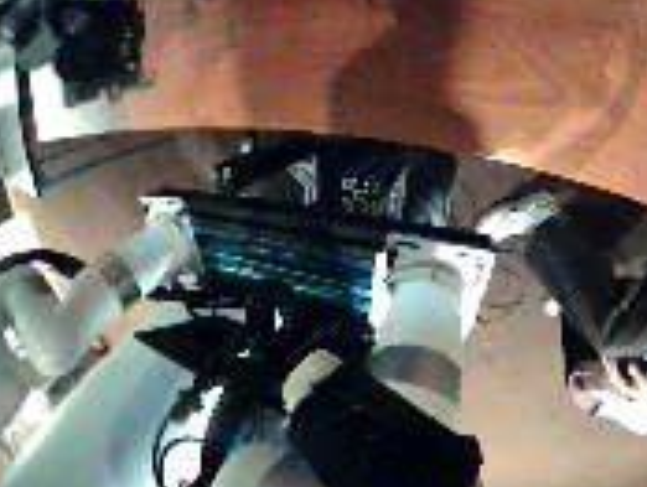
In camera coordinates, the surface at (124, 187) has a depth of 178.6 cm.
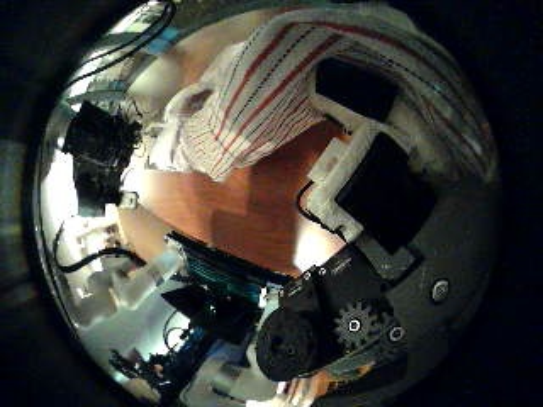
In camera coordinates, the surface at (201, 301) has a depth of 42.6 cm.
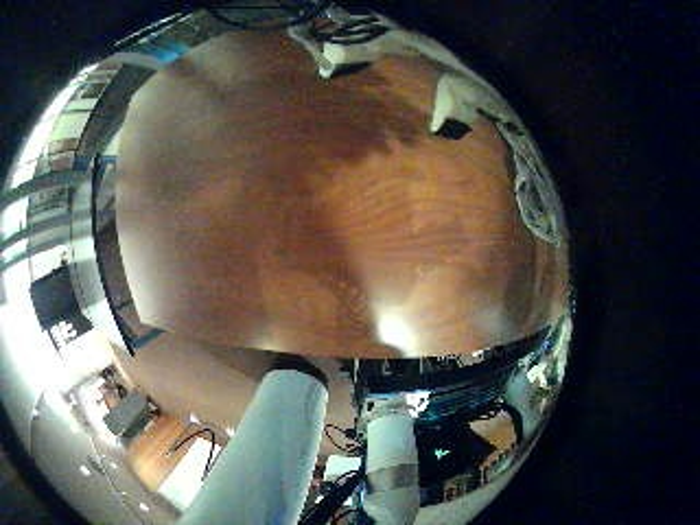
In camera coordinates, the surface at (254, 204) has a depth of 14.3 cm.
